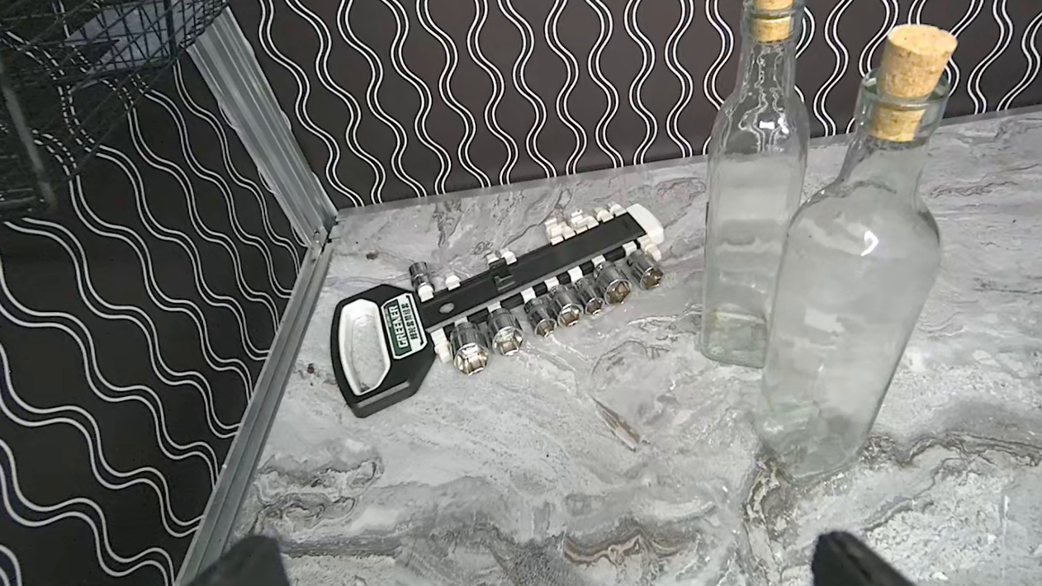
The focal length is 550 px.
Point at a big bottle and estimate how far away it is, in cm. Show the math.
Position in the image: (759, 129)
Endpoints: (709, 151), (805, 163)
Apparent size = √((805 - 709)² + (163 - 151)²) = 97 px
True size ≈ 5.6 cm
Distance from the camera = focal length × true size / apparent size = 550 × 5.6 / 97 = 31.8 cm
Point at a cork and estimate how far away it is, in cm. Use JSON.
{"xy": [919, 46], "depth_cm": 19.8}
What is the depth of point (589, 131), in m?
0.644
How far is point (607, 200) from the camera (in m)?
0.597
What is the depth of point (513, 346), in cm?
48.0
